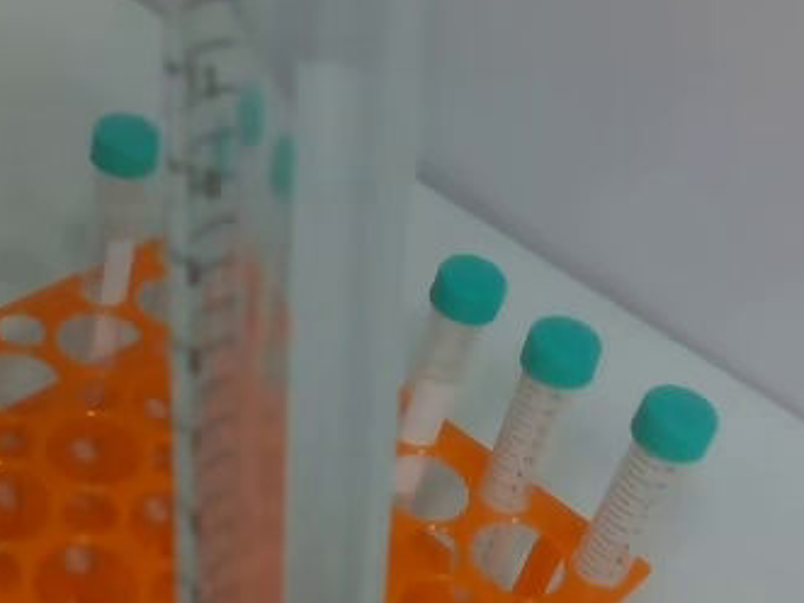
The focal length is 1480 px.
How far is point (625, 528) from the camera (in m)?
0.43
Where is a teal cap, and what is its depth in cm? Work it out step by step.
Position in the image: (676, 419)
Edges: (640, 406), (709, 441)
Size in pixels = sqrt((709 - 640)^2 + (441 - 406)^2) = 77 px
Real size: about 2.0 cm
Depth = focal length * real size / size in pixels = 1480 * 2.0 / 77 = 38.4 cm
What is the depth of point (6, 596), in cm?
39.6
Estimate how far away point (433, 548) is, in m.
0.45
